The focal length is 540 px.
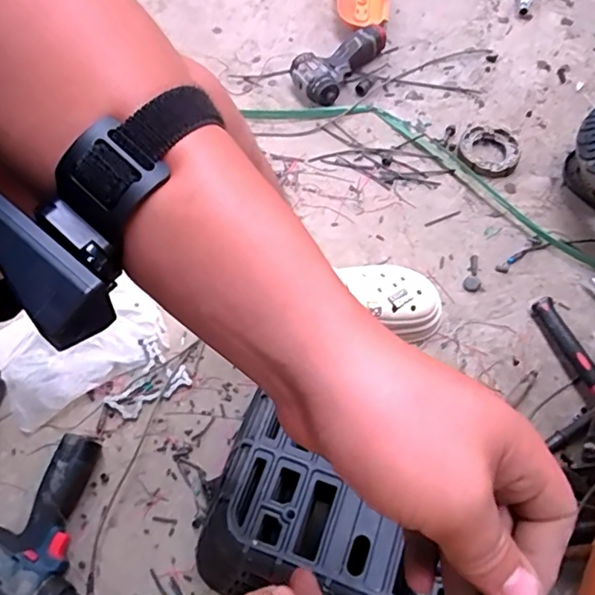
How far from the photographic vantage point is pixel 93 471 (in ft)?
2.415

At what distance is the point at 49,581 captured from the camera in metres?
0.635

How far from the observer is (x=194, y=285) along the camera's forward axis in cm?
21.6

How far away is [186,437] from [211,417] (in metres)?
0.044

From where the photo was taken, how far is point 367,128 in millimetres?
1013

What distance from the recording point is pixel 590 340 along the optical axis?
791mm

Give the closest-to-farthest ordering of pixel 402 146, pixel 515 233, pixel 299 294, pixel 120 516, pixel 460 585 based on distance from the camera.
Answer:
pixel 299 294 → pixel 460 585 → pixel 120 516 → pixel 515 233 → pixel 402 146

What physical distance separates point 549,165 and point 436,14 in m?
0.466

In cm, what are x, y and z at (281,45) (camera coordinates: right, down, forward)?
(-3.4, -54.0, 115.4)

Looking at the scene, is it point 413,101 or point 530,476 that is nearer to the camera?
point 530,476

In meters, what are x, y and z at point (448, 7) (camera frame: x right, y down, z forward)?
(0.332, -0.639, 1.186)

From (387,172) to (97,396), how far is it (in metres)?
0.612

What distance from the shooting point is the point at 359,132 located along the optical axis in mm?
1014

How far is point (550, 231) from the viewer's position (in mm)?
874

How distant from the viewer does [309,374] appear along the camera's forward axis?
0.643ft

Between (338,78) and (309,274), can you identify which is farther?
(338,78)

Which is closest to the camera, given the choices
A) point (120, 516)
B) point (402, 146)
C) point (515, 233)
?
point (120, 516)

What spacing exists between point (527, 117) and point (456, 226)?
0.296m

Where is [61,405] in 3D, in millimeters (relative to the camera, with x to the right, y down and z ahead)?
(-341, 156, 777)

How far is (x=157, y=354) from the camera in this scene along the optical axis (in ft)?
2.672

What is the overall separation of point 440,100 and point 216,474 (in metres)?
0.803

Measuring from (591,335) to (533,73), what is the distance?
57.1cm

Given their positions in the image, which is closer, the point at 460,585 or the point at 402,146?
the point at 460,585
